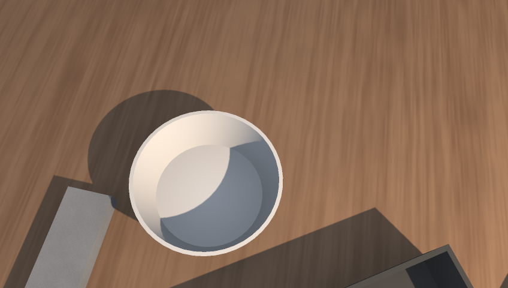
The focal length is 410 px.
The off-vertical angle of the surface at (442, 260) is 0 deg.
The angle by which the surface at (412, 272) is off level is 0 deg.
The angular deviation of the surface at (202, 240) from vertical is 90 deg.
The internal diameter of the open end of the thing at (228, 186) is 9.9 cm.
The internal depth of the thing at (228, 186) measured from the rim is 3.5 cm.
